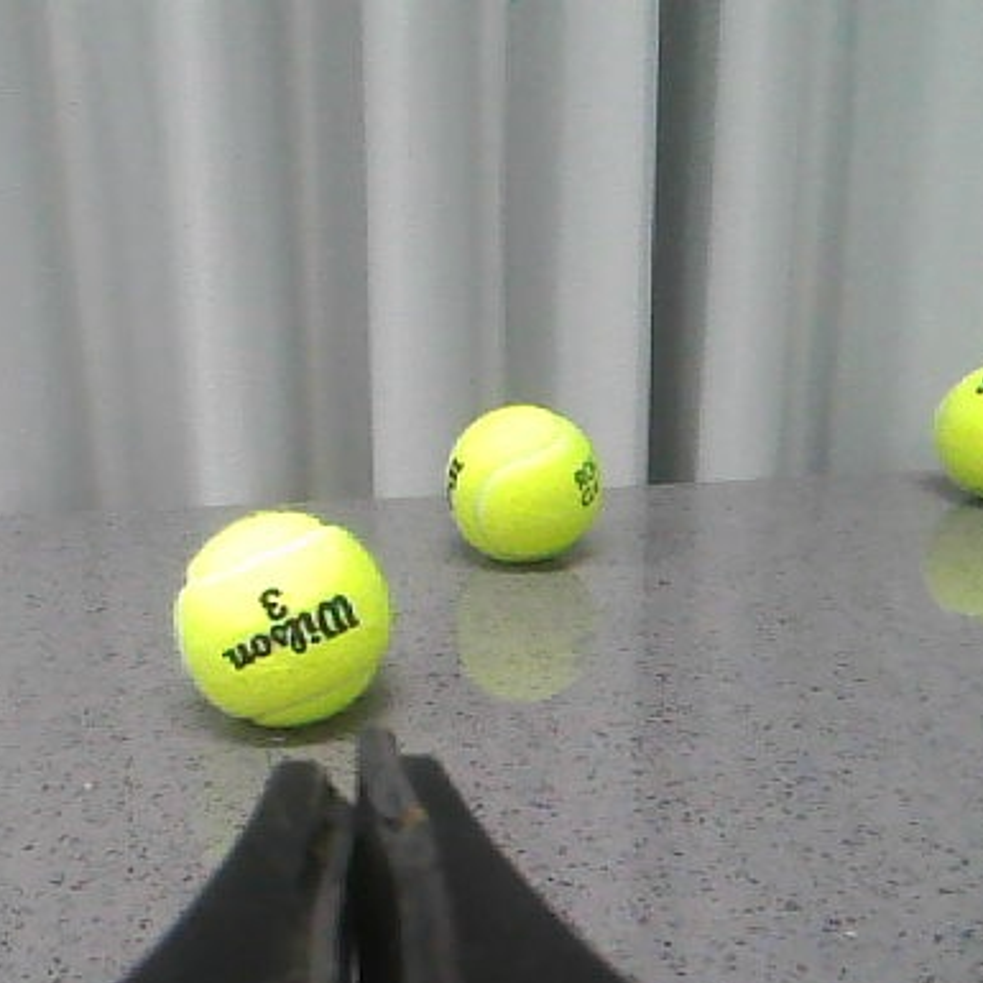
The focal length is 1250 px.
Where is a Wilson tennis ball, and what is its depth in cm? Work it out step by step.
Position in the image: (282, 621)
Opposite edges: (174, 619), (391, 619)
Size in pixels = 391 - 174 = 217 px
Physical size ≈ 6.7 cm
Depth = focal length × physical size / size in pixels = 1250 × 6.7 / 217 = 38.6 cm
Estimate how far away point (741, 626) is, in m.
0.46
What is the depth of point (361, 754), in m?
0.13
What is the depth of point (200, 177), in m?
0.61
